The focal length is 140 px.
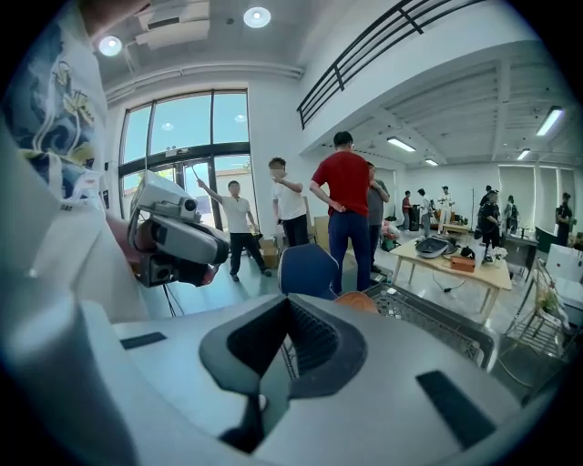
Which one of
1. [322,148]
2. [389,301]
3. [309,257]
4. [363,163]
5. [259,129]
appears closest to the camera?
[389,301]

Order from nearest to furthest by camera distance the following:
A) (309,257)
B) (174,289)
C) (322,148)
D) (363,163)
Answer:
(309,257)
(363,163)
(174,289)
(322,148)

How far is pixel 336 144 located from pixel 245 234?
1842 millimetres

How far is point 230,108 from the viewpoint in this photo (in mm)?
2643

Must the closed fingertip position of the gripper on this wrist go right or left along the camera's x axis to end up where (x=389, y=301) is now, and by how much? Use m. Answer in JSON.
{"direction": "right", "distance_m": 0.484}

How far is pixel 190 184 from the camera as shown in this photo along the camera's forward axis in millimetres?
2807

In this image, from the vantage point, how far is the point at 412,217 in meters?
4.171

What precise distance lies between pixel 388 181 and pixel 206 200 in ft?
21.460

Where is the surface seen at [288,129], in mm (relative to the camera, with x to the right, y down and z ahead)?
(-48, -2567, 3079)

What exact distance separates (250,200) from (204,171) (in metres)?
1.348

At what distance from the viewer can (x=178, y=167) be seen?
2.590 meters

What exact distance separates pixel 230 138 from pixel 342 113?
102.31 inches

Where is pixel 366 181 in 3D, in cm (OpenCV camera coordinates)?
(75.7, -47.5, 122.0)

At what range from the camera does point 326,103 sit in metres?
2.107

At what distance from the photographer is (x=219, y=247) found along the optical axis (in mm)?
117

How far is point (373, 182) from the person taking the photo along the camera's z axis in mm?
1804

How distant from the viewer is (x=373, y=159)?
4.283 m

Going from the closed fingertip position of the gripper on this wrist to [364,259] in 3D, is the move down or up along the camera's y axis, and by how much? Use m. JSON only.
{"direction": "down", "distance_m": 0.272}

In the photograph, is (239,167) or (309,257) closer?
(309,257)

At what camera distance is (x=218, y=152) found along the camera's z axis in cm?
280.8

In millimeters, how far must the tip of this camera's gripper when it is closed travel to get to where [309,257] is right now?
886

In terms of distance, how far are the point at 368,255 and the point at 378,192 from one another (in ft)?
3.578

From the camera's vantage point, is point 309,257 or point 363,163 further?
point 363,163

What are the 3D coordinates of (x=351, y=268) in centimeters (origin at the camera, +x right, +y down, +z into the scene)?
(114.1, 72.5, 239.7)

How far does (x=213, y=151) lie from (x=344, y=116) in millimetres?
2873

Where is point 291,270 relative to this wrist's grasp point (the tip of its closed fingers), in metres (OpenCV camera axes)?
(0.013, 0.225, 0.791)

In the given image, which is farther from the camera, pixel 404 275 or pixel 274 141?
pixel 274 141
